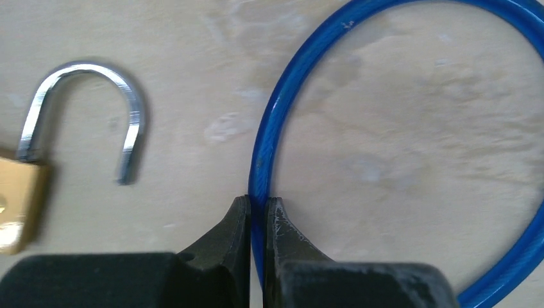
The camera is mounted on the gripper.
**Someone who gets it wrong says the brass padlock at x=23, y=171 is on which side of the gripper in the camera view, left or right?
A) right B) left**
A

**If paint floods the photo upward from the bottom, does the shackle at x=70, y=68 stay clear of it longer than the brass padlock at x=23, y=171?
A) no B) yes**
B

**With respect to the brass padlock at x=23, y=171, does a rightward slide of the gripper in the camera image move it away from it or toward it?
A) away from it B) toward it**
A

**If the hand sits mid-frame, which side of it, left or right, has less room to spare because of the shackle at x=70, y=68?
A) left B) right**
A

